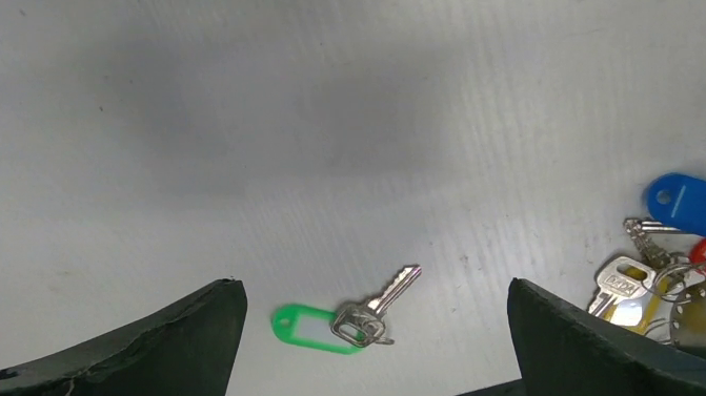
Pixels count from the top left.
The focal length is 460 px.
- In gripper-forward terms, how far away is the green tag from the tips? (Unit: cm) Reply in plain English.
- Roughly 2.7 cm.
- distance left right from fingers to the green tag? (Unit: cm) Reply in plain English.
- About 3.6 cm to the left, I think.
